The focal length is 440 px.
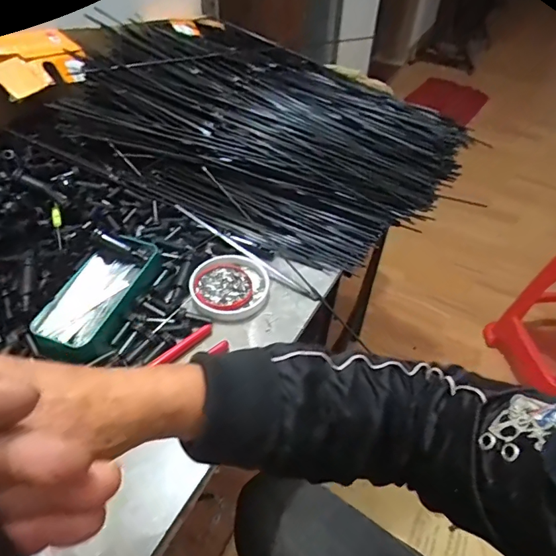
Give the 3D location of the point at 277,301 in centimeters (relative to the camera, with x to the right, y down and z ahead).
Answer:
(0.0, 2.8, 52.2)

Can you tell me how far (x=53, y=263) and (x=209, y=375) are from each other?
331 mm

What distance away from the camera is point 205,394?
0.803 feet

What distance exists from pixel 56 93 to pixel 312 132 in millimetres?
420

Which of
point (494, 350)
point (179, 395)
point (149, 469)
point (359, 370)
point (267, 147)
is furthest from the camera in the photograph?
point (494, 350)

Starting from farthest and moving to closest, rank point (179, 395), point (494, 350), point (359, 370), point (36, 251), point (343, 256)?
point (494, 350) → point (343, 256) → point (36, 251) → point (359, 370) → point (179, 395)

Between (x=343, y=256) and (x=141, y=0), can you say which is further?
(x=141, y=0)

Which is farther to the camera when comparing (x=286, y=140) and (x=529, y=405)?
(x=286, y=140)

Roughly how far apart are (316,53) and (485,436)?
7.493ft

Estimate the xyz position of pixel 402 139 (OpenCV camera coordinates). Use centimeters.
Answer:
(18.0, -20.1, 64.1)

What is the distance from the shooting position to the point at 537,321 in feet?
5.559

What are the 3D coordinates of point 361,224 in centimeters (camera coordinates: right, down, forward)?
(11.2, -7.1, 59.1)

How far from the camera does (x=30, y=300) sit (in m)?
0.453

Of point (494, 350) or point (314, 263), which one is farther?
point (494, 350)

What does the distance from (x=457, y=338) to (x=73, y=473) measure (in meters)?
1.640

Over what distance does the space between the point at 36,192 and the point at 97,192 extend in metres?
0.075

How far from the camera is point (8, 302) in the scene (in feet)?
1.553

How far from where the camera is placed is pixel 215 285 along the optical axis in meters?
0.523

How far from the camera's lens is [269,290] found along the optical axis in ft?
1.734

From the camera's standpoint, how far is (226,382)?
250mm

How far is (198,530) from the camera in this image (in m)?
1.022

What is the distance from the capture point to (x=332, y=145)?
2.083 ft

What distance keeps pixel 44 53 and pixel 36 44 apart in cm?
2.4
